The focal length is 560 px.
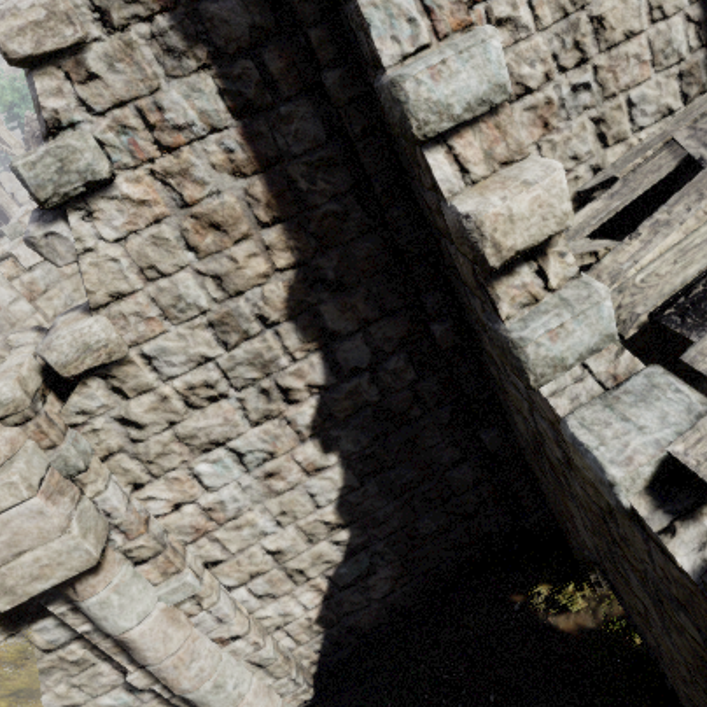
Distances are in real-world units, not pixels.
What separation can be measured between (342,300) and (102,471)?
298 cm

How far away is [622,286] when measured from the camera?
436 cm

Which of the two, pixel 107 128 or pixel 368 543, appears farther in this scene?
pixel 368 543

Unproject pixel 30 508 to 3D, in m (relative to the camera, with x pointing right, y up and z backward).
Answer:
(-2.74, -1.33, -5.42)

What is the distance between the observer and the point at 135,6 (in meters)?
4.64

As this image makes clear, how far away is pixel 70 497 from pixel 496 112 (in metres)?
5.19

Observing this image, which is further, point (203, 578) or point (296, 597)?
point (296, 597)

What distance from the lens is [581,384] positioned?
3957mm

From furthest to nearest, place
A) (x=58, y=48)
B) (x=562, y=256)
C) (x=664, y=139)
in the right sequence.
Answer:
(x=664, y=139), (x=58, y=48), (x=562, y=256)

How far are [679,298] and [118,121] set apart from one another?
4.79 m

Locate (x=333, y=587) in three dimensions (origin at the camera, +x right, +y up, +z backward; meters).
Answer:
(-0.20, -3.07, -7.67)

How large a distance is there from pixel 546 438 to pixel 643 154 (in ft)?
10.9

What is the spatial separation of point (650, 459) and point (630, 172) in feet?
12.1

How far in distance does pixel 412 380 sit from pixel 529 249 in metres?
2.98

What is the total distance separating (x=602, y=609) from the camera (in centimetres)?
663

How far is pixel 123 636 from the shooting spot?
6577 mm

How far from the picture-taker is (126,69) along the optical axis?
481cm

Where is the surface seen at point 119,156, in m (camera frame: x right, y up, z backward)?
(-1.96, 1.70, -5.08)

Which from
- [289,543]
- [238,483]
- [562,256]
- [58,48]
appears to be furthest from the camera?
[289,543]

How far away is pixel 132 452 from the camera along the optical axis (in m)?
6.29

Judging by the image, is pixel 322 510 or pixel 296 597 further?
pixel 296 597

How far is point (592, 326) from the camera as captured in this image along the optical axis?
3.96 meters

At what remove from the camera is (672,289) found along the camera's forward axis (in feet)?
13.0
